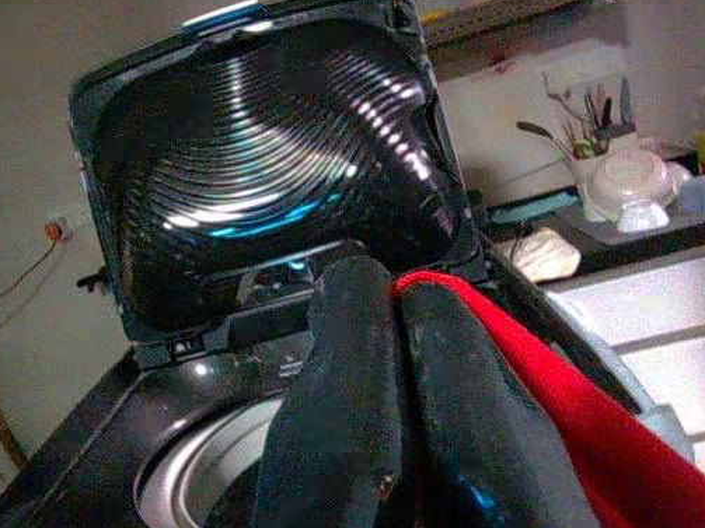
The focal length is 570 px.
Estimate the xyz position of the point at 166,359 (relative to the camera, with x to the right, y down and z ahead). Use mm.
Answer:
(-252, 128, 766)

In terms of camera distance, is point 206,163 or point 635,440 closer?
point 635,440

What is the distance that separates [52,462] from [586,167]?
4.202 ft

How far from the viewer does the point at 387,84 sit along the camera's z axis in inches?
27.36

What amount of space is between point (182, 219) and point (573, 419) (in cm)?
67.8

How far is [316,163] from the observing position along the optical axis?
27.26 inches

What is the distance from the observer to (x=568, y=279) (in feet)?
3.826

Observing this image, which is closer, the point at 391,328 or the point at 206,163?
the point at 391,328

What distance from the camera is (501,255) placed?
2.305ft

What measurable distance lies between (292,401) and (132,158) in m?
0.728

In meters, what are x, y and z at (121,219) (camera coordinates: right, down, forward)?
(-0.302, -0.059, 0.734)

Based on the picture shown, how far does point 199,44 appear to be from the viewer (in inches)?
28.06

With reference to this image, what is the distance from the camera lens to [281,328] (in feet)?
2.546

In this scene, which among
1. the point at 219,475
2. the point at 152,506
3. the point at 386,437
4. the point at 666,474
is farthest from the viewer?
the point at 219,475

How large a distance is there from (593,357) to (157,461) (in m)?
0.548

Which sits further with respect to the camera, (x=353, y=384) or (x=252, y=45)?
(x=252, y=45)

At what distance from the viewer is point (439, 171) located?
2.287ft

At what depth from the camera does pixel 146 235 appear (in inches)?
28.51

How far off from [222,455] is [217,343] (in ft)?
0.625

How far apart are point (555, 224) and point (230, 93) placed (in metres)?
0.928

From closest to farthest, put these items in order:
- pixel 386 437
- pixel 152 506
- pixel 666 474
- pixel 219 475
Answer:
pixel 386 437 → pixel 666 474 → pixel 152 506 → pixel 219 475

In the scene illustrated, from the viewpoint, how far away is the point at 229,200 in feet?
2.314

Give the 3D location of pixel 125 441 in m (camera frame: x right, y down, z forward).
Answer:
(-0.269, 0.210, 0.675)
